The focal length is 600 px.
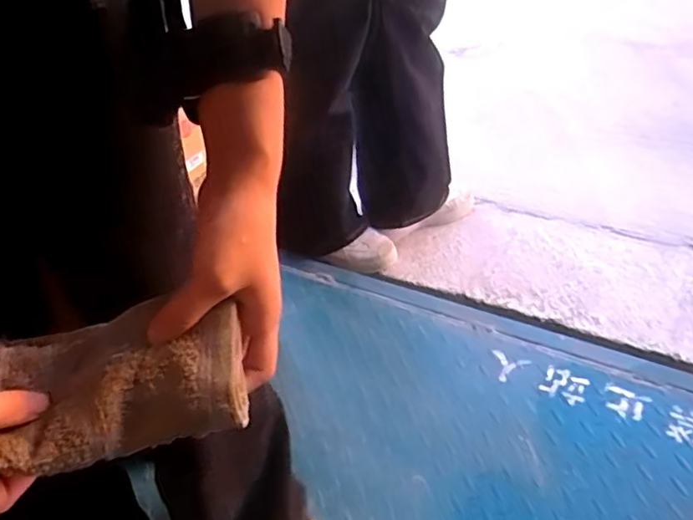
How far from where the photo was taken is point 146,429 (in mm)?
326

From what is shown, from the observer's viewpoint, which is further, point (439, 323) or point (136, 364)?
point (439, 323)

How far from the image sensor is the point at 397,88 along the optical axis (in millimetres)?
1136

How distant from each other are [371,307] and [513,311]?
0.871 feet

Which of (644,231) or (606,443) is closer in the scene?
(606,443)

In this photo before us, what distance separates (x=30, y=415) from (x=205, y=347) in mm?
109

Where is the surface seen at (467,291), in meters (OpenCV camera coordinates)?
(0.240, 0.062, 1.194)

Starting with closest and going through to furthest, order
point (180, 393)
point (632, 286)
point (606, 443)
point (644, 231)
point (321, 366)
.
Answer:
point (180, 393) → point (606, 443) → point (321, 366) → point (632, 286) → point (644, 231)

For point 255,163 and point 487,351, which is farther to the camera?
point 487,351

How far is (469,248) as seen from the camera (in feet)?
4.300

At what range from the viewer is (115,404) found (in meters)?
0.324

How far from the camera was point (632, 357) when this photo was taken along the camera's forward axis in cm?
100.0

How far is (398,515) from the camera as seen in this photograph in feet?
2.589

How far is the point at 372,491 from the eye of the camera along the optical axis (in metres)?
0.823

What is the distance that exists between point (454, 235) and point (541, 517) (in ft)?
2.273

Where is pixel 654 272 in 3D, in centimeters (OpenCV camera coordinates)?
(60.4, 2.4, 119.6)

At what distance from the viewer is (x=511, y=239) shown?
1.335m

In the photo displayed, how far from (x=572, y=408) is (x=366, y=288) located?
1.416ft

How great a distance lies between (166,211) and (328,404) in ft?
2.021

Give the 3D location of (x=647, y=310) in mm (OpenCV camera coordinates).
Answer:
(557, 94, 1128)

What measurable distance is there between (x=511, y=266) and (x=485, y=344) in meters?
0.283

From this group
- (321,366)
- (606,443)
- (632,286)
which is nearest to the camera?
(606,443)

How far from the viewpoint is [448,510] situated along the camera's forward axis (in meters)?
0.797
